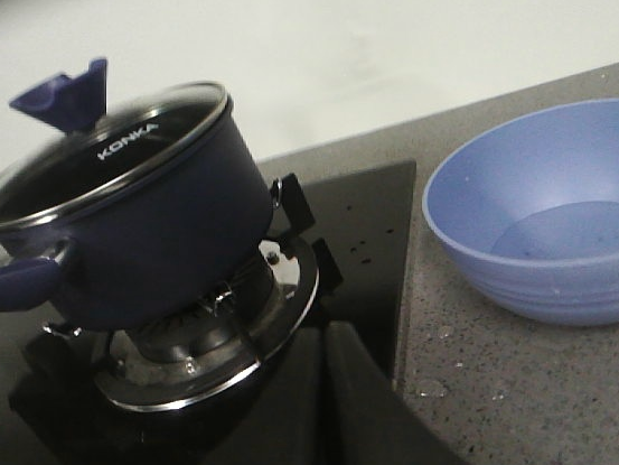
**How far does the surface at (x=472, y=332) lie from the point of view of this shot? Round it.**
Around 31 centimetres.

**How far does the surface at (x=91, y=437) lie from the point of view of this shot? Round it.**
Around 36 centimetres.

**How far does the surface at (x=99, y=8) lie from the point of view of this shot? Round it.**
Around 57 centimetres.

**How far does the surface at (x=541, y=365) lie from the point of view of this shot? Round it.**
Around 28 centimetres.

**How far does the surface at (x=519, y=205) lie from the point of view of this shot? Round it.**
Around 35 centimetres.

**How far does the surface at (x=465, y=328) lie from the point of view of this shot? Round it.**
Around 32 centimetres.

